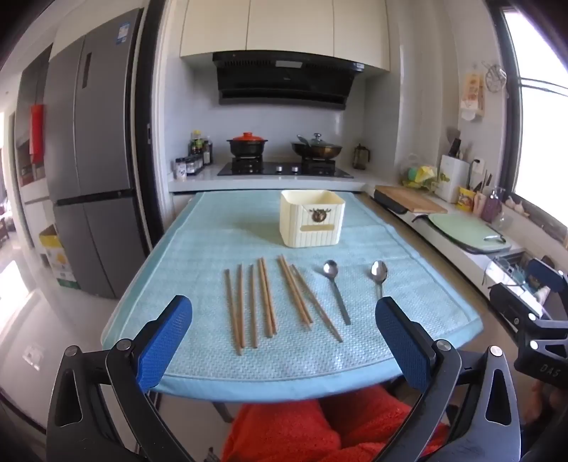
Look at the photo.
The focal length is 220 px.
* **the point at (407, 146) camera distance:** 108.2 cm
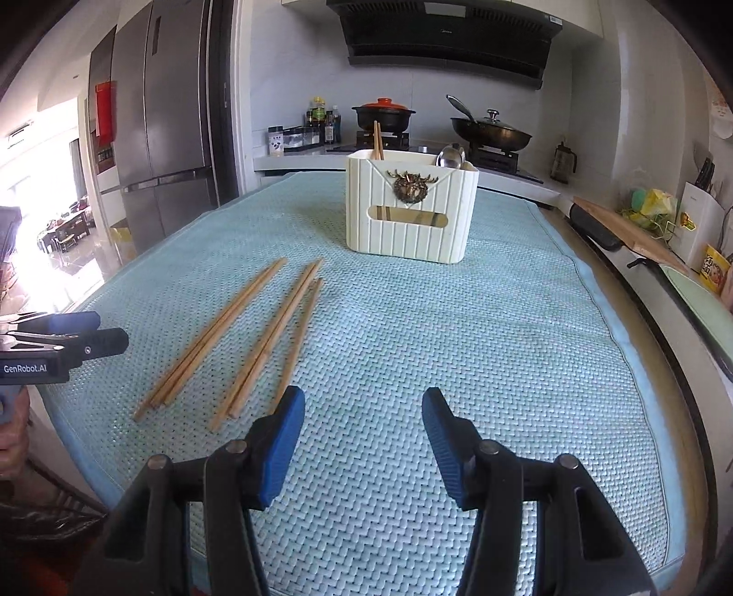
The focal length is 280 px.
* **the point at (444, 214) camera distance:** 30.8 cm
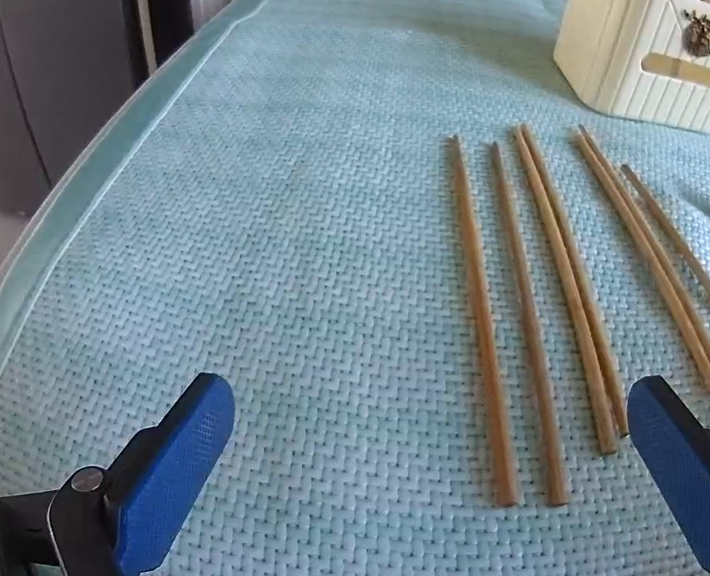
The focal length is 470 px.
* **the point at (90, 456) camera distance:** 16.3 cm
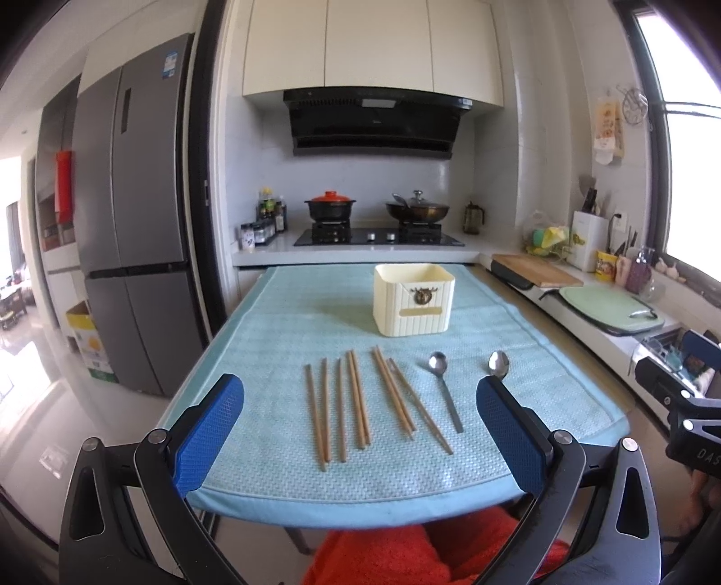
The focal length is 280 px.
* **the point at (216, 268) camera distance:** 98.3 cm
